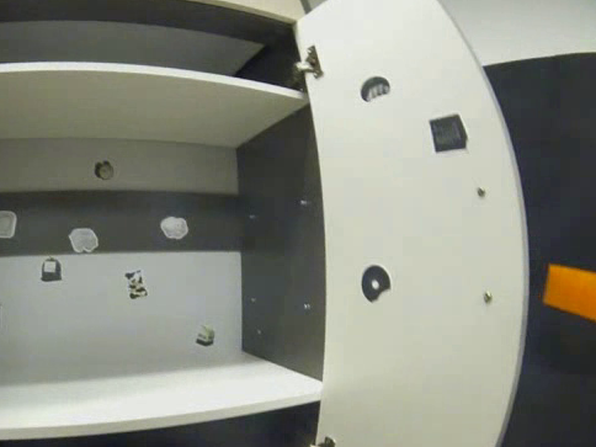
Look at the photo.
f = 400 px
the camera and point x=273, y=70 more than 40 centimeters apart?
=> Yep
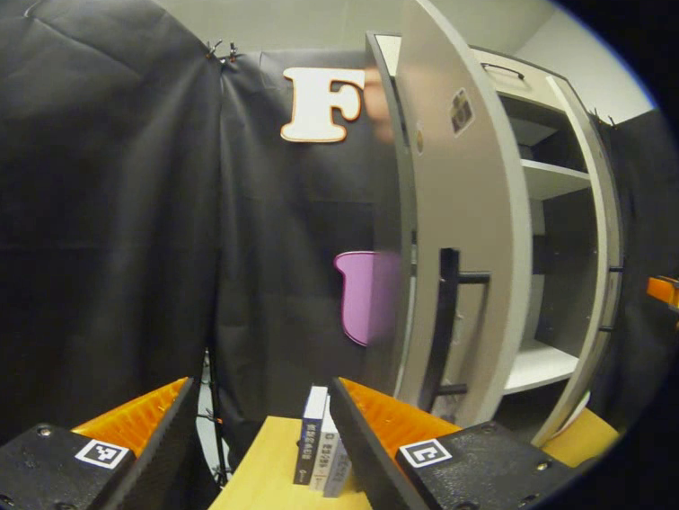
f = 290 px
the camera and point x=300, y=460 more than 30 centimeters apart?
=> Yep
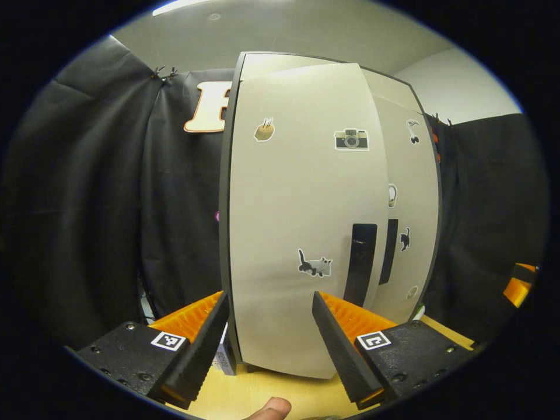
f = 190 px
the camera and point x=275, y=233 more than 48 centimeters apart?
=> Nope
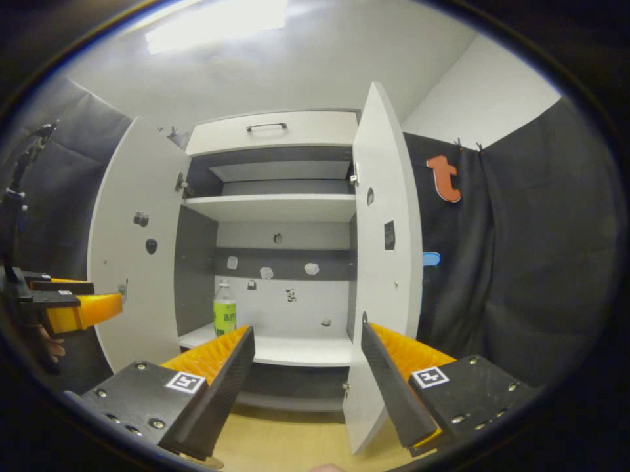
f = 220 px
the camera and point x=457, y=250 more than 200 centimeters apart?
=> Nope
